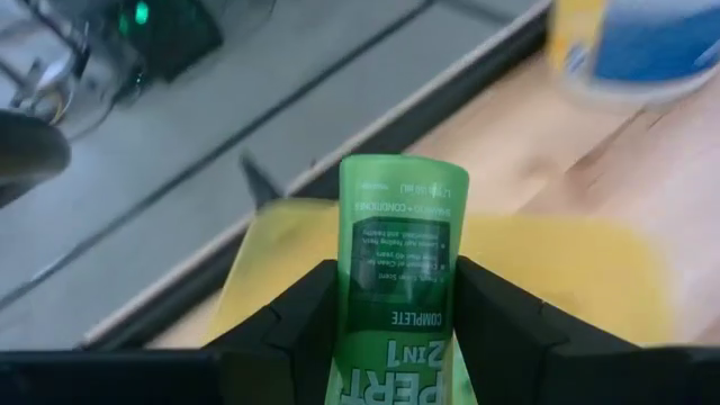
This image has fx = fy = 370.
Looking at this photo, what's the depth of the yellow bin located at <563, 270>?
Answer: 0.21 m
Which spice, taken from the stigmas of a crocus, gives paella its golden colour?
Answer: Saffron
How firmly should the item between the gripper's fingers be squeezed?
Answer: Firmly enough not to slip, without crushing it
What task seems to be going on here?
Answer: Picking up and moving a shampoo bottle
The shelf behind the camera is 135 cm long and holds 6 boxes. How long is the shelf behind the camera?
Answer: The shelf is 135 cm long.
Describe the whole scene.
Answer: Two black gripper fingers hold a green Pert 2in1 bottle whose printing appears upside down. Behind it are a blurry yellow object and a pale wood-toned surface, with a white, blue and yellow item at the upper right. A grey surface and some dark equipment with a small green light are on the left.
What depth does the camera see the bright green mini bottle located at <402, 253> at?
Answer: 0.08 m
